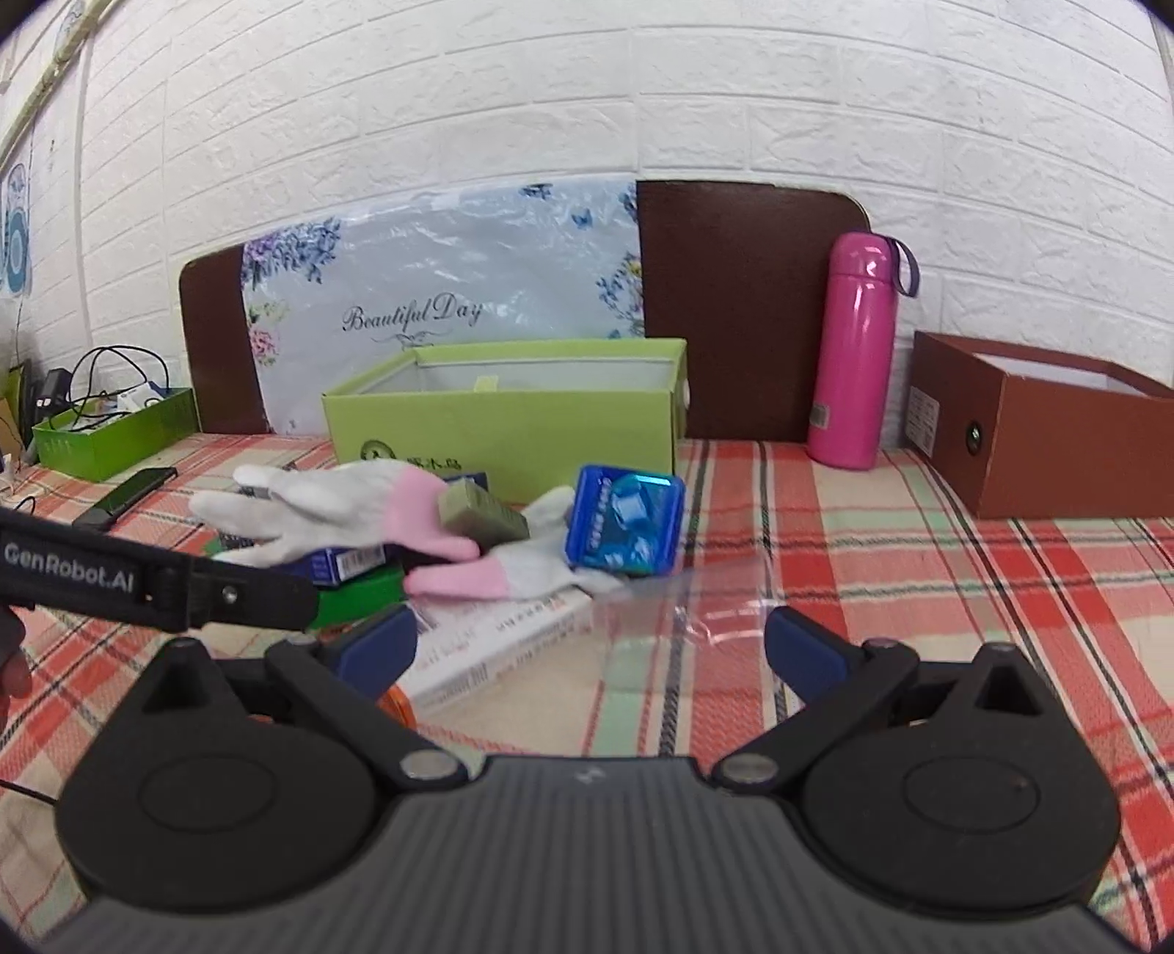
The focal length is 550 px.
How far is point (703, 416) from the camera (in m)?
0.517
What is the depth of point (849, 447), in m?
0.417
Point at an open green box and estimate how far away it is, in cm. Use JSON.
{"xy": [507, 434], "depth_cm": 38.5}
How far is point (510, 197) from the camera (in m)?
0.473
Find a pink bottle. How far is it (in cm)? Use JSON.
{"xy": [855, 353], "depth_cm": 40.1}
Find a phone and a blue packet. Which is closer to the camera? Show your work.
Phone: pixel (125, 492), depth ≈ 45.3 cm
Blue packet: pixel (624, 529), depth ≈ 29.0 cm
Comparison: 29.0 < 45.3
Closer: blue packet
